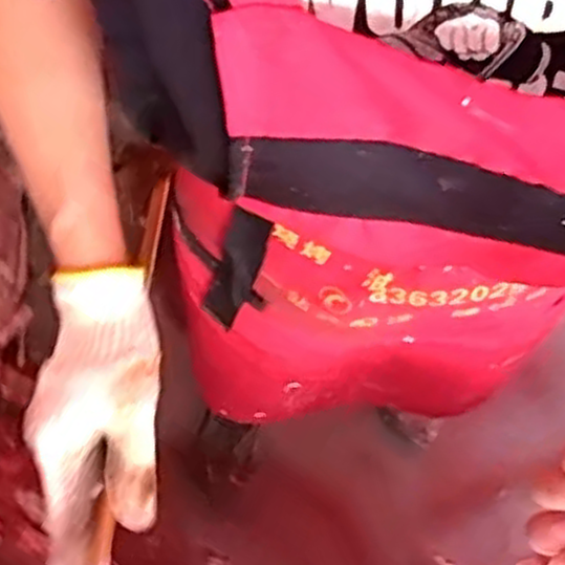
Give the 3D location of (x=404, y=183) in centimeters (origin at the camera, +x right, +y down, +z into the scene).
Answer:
(4.9, -4.0, 34.0)

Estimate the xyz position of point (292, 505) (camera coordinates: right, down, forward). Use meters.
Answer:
(0.017, 0.380, 1.401)

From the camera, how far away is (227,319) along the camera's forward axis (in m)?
0.643

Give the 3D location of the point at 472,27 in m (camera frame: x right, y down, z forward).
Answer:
(0.062, -0.083, 0.275)

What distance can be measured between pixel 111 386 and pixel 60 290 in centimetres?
6.4

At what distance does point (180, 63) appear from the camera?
1.068 ft

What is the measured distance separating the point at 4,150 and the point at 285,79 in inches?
36.31

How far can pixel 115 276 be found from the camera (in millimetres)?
463

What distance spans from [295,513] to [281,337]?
0.849 metres

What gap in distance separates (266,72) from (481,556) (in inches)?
48.87

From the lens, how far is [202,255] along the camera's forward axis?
1.985 feet

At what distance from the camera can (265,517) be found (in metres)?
1.385

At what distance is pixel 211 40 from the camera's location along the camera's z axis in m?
0.306

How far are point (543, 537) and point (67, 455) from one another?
24.4 centimetres

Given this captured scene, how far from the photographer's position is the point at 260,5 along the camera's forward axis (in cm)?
28.8

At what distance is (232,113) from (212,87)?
1.3 cm

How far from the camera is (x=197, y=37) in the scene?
0.311 m

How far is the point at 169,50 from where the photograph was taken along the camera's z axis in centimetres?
32.6
